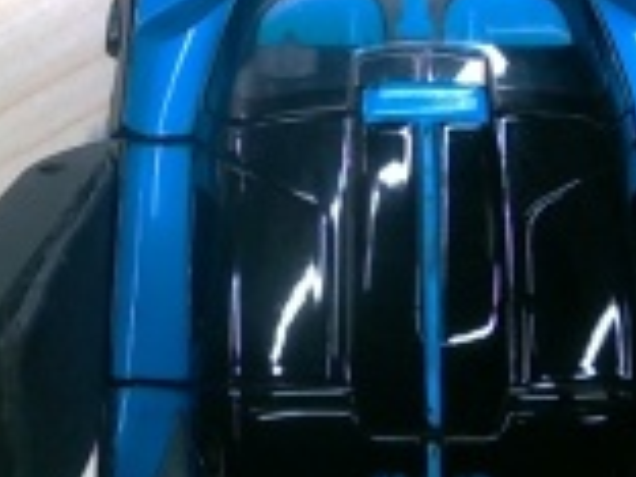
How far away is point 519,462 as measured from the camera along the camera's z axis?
8.0 centimetres

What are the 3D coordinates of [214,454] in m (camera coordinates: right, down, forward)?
(-0.009, 0.019, 0.083)

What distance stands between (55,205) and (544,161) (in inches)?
1.73

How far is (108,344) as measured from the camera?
0.278ft

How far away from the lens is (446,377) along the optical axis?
81 mm

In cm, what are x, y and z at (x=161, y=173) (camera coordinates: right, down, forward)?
(-1.5, -0.6, 8.5)

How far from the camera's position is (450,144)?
0.261ft

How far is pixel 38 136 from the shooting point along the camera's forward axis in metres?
0.212

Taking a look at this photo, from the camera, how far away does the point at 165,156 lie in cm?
8.5

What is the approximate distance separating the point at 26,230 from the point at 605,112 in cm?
5.2

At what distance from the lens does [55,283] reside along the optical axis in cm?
7.2

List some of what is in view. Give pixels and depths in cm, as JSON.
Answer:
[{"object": "blue toy car", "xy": [417, 161], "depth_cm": 8.0}]

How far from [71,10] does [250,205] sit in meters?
0.165

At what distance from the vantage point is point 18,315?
68 mm

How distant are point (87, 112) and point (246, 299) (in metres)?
0.145
